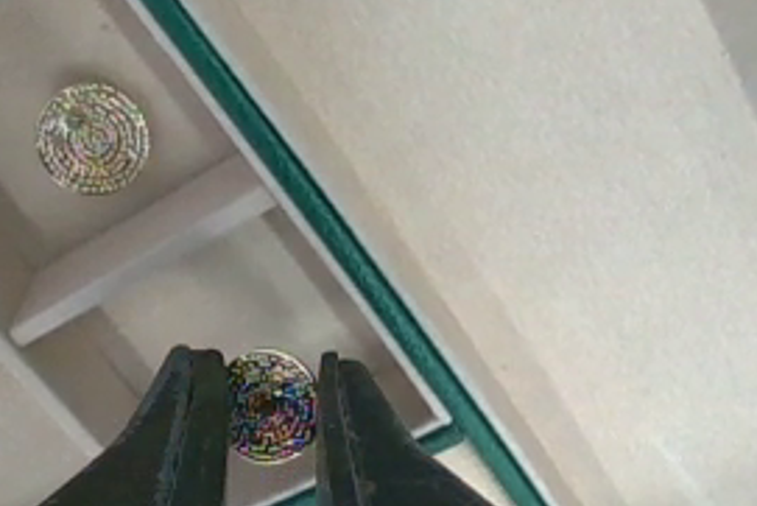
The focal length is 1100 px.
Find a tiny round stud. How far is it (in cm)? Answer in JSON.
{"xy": [90, 127], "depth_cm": 15.2}
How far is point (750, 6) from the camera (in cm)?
14.3
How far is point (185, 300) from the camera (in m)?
0.170
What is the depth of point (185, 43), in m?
0.127
